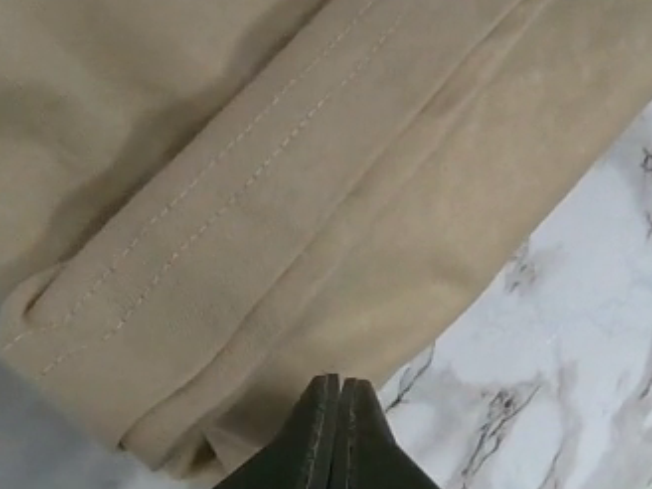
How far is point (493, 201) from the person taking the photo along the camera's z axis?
17.7cm

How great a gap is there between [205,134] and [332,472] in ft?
0.238

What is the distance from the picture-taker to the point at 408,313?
0.571 ft

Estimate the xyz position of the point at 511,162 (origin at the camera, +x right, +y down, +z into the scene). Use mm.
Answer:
(43, -19, 179)

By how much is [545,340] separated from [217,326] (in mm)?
124

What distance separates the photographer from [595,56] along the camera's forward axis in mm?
186

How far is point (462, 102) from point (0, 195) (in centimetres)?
8.6

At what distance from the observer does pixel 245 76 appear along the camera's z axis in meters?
0.157

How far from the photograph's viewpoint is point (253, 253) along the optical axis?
138mm

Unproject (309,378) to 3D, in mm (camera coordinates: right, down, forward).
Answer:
(-4, 29, 166)

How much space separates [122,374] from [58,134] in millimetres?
44

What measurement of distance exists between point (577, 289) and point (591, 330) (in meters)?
0.016

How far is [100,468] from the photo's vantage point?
16.4 centimetres

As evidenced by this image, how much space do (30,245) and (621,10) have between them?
14.4 cm

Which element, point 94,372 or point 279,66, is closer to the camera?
point 94,372

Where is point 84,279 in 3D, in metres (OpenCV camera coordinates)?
(-0.040, 0.006, 0.131)

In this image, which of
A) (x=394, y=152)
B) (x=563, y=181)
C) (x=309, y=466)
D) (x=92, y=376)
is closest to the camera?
(x=309, y=466)

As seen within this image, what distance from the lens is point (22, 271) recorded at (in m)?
0.139

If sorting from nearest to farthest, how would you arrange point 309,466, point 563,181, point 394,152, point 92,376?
point 309,466 < point 92,376 < point 394,152 < point 563,181

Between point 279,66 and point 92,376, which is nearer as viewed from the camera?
point 92,376

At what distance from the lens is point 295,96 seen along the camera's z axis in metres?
0.147

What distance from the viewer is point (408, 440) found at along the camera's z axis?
20.6 cm

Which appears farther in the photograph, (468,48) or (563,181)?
(563,181)
